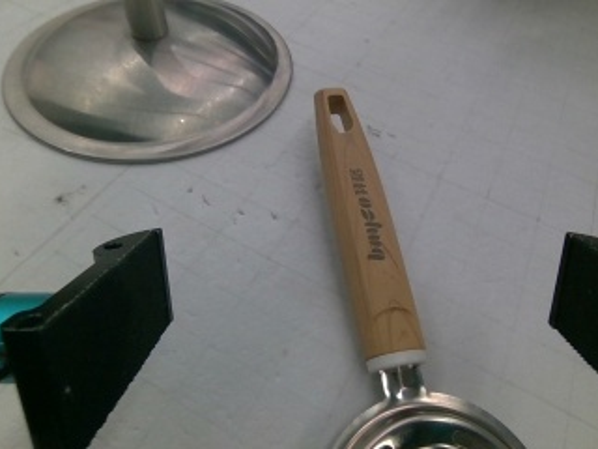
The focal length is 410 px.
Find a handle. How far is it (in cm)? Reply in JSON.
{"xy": [378, 285], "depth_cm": 13.9}
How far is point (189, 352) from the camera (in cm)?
13.9
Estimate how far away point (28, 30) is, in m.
0.233
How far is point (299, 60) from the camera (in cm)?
24.0
